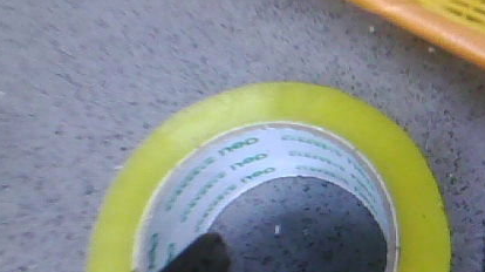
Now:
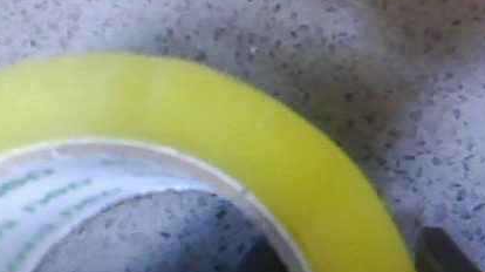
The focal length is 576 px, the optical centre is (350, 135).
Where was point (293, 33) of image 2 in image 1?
[352, 87]
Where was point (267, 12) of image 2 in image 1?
[337, 75]
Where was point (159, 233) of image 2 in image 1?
[270, 200]
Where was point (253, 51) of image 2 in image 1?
hidden
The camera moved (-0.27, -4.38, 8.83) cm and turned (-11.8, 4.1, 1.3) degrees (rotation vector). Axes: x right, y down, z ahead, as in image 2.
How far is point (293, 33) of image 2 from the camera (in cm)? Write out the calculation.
Same point in image 1: (352, 87)
Lens distortion: small
With the camera's turn undone = (352, 87) rotated by (11.8, -4.1, -1.3) degrees = (307, -36)
Parallax in y = -36 − 33 = -69 px
Pixels from centre = -36 − 135 = -171 px
Depth = (focal length × move down − pixels from centre × move ahead) ÷ parallax = (576 × (-4.38) − (-171) × 8.83) ÷ (-69) = (-2522.88 − (-1509.93)) ÷ (-69) = -1012.95 ÷ (-69) = 14.7 cm
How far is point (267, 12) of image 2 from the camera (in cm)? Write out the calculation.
Same point in image 1: (337, 75)
Lens distortion: small
With the camera's turn undone = (337, 75) rotated by (11.8, -4.1, -1.3) degrees = (291, -49)
Parallax in y = -49 − 12 = -61 px
Pixels from centre = -49 − 135 = -184 px
Depth = (focal length × move down − pixels from centre × move ahead) ÷ parallax = (576 × (-4.38) − (-184) × 8.83) ÷ (-61) = (-2522.88 − (-1624.72)) ÷ (-61) = -898.16 ÷ (-61) = 14.7 cm
